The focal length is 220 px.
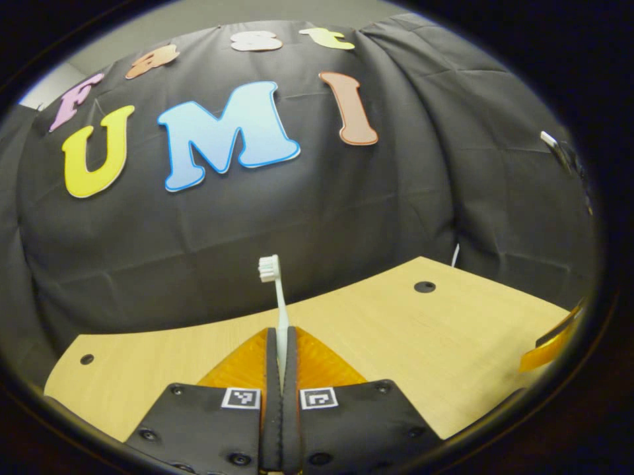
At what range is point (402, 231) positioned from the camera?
2.204 ft

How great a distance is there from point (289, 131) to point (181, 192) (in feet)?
1.13

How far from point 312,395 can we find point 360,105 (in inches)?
29.94

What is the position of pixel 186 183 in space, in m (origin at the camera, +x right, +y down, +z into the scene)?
(-0.322, -0.160, 0.444)

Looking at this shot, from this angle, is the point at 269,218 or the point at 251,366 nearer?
the point at 251,366

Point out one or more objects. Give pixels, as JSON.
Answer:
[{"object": "upright toothbrush", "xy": [276, 290]}]

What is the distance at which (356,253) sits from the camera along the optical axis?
2.033 feet

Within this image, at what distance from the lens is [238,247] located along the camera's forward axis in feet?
1.70

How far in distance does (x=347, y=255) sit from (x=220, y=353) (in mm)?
440

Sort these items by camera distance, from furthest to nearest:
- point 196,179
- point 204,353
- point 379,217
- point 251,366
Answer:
point 379,217 > point 196,179 > point 204,353 > point 251,366

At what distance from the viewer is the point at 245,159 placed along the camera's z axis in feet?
1.60

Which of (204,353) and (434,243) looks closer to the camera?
(204,353)

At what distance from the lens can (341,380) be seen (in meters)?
0.07

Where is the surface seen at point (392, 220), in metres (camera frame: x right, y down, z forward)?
(0.245, -0.062, 0.651)

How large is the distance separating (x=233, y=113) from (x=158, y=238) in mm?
435

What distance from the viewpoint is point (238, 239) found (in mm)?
515

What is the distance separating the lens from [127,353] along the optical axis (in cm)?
25.6

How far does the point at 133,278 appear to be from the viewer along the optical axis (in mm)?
416
